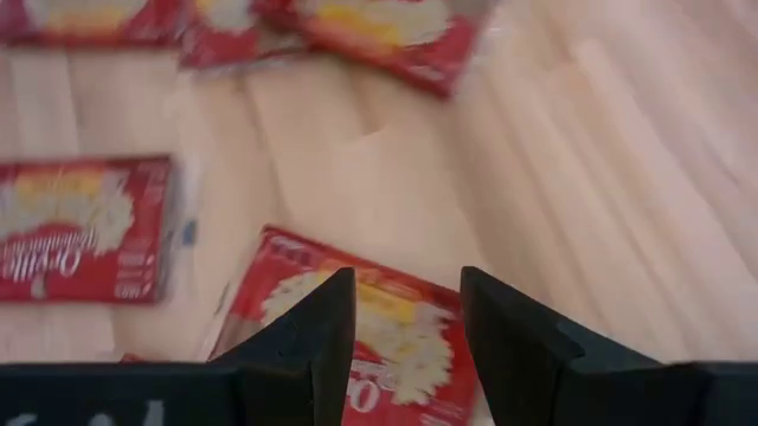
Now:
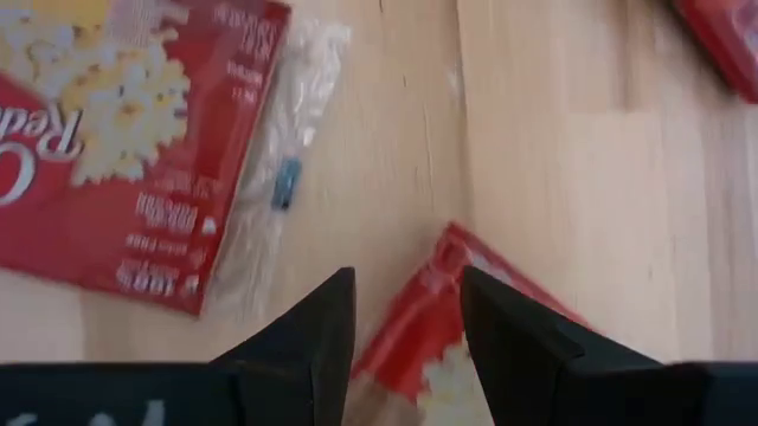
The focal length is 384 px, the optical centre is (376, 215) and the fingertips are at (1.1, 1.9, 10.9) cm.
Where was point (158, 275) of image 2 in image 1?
[131, 288]
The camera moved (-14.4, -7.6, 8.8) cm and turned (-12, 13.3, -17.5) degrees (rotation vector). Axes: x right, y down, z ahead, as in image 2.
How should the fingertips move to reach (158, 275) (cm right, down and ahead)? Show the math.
In image 1: (131, 288)
Lens distortion: small
Without the rotation = (131, 288) rotated by (12, -13.3, 17.5) degrees = (-20, 106)
Parallax in x = -20 - 158 = -178 px
Pixels from centre = -20 - 376 = -396 px
Depth = (focal length · move right - pixels from centre · move ahead) / parallax = (384 · (-14.4) - (-396) · 8.8) / (-178) = (-5529.6 - (-3484.8)) / (-178) = -2044.8 / (-178) = 11.5 cm
Right of the camera = (x - centre x) · depth / focal length = (158 - 376) · 11.5 / 384 = -6.5 cm
Down from the camera = (y - centre y) · depth / focal length = (275 - 215) · 11.5 / 384 = 1.8 cm
Offset = (right, down, depth) - fingertips = (-6.5, 1.8, 11.5) - (1.1, 1.9, 10.9) = (-7.6, -0.1, 0.6) cm
Is that point where the fingertips would close? no
